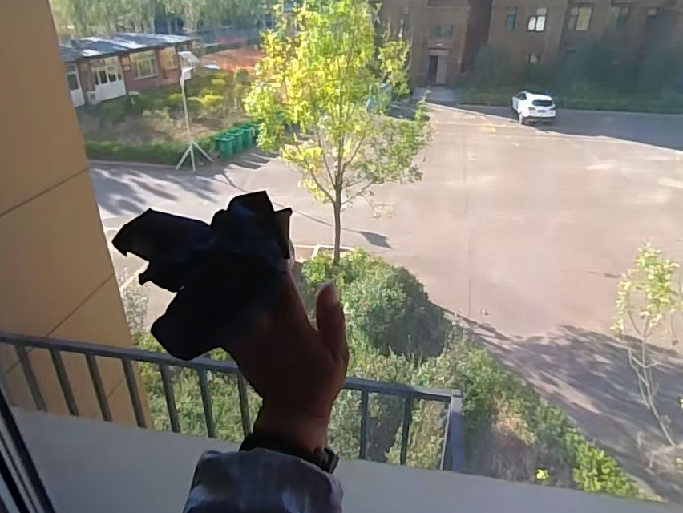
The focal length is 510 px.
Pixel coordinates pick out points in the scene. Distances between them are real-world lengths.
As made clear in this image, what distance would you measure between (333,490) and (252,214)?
20.8 cm

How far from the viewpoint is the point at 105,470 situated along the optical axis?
88.7 centimetres

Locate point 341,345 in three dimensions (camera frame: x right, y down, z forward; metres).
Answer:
(0.000, 0.071, 0.399)

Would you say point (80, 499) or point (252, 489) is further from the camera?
point (80, 499)

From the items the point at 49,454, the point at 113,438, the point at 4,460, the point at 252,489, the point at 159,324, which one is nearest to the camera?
the point at 159,324

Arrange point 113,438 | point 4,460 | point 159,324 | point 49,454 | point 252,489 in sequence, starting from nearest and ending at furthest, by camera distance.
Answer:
1. point 159,324
2. point 252,489
3. point 4,460
4. point 49,454
5. point 113,438

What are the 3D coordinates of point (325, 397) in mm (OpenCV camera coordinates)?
(-12, 112, 398)

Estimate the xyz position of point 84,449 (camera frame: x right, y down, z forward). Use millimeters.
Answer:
(-437, 328, 860)

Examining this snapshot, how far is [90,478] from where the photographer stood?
860 mm

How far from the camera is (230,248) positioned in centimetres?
32.4

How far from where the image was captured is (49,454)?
0.80 metres

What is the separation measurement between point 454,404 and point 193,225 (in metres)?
1.13

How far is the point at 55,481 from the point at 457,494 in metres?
0.67

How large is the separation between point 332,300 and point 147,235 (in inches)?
5.91

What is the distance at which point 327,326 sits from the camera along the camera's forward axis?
39.3 centimetres

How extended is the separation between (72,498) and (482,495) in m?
0.69

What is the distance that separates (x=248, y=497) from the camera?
0.35 meters

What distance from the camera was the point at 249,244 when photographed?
32.9cm

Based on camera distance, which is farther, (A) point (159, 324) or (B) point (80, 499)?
(B) point (80, 499)

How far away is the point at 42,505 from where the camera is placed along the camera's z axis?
660 millimetres

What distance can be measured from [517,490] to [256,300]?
717 mm

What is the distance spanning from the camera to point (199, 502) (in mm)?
358

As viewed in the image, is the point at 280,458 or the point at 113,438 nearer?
the point at 280,458
